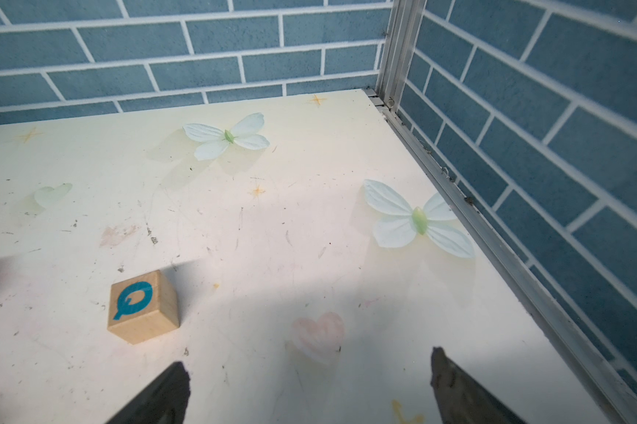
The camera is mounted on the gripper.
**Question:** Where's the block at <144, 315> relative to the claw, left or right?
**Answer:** Going by the photo, left.

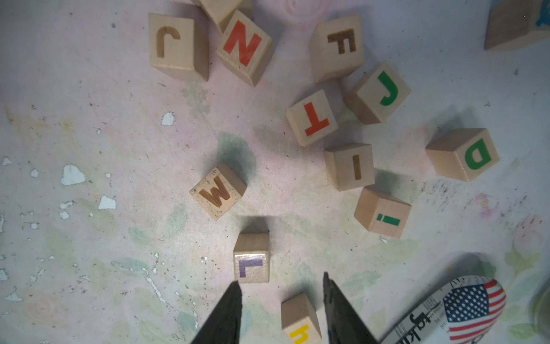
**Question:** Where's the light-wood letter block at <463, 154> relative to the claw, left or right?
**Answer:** Going by the photo, right.

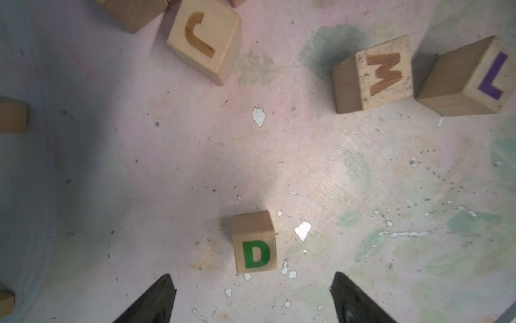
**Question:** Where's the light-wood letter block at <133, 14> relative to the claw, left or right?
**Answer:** Going by the photo, left.

